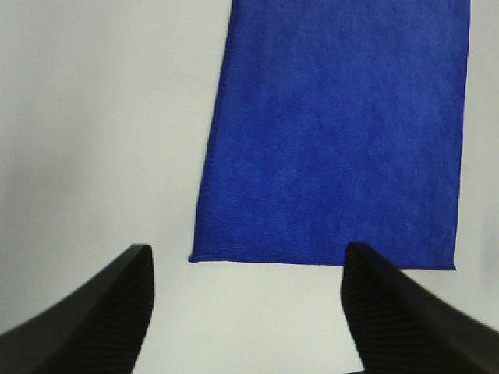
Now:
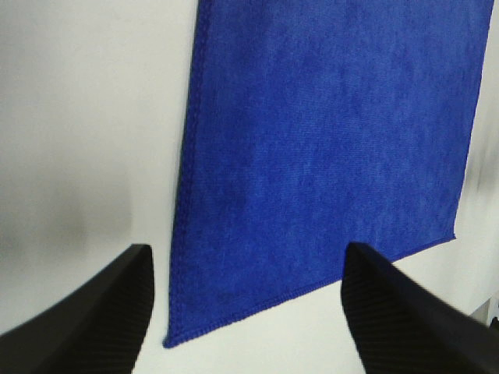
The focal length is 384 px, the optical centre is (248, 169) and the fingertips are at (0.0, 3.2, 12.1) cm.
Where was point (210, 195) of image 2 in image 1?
[223, 172]
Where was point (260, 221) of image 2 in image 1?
[257, 199]
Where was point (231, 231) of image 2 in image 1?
[236, 200]
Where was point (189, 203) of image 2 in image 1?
[209, 174]
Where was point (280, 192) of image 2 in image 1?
[272, 184]
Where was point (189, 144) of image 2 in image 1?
[212, 140]
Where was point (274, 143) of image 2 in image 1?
[267, 151]
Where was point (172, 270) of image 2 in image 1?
[197, 213]
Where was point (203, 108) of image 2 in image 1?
[220, 122]
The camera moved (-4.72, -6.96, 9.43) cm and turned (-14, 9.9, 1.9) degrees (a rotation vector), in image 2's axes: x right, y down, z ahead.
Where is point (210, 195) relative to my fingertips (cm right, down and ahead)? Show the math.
Match in image 1: (223, 172)
Lens distortion: small
Corrected for the turn = (223, 172) rotated by (14, -9.9, -1.9) degrees = (151, 77)
Disparity in y = 77 - 195 = -118 px
Pixels from centre = 77 - 169 = -92 px
Depth = (focal length × move down - pixels from centre × move ahead) / disparity = (384 × (-6.96) - (-92) × 9.43) / (-118) = (-2672.64 - (-867.56)) / (-118) = -1805.08 / (-118) = 15.3 cm
Right of the camera = (x - centre x) × depth / focal length = (210 - 248) × 15.3 / 384 = -1.5 cm
Down from the camera = (y - centre y) × depth / focal length = (195 - 169) × 15.3 / 384 = 1.0 cm
From the fingertips = (right, down, depth) - fingertips = (-1.5, 1.0, 15.3) - (0.0, 3.2, 12.1) = (-1.5, -2.2, 3.2) cm
Between the fingers? no
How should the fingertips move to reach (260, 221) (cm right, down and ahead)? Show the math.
Match in image 1: (257, 199)
Lens distortion: small
Corrected for the turn = (257, 199) rotated by (14, -9.9, -1.9) degrees = (189, 105)
Disparity in y = 105 - 221 = -116 px
Pixels from centre = 105 - 169 = -64 px
Depth = (focal length × move down - pixels from centre × move ahead) / disparity = (384 × (-6.96) - (-64) × 9.43) / (-116) = (-2672.64 - (-603.52)) / (-116) = -2069.12 / (-116) = 17.8 cm
Right of the camera = (x - centre x) × depth / focal length = (260 - 248) × 17.8 / 384 = 0.6 cm
Down from the camera = (y - centre y) × depth / focal length = (221 - 169) × 17.8 / 384 = 2.4 cm
From the fingertips = (right, down, depth) - fingertips = (0.6, 2.4, 17.8) - (0.0, 3.2, 12.1) = (0.6, -0.8, 5.7) cm
Between the fingers? no
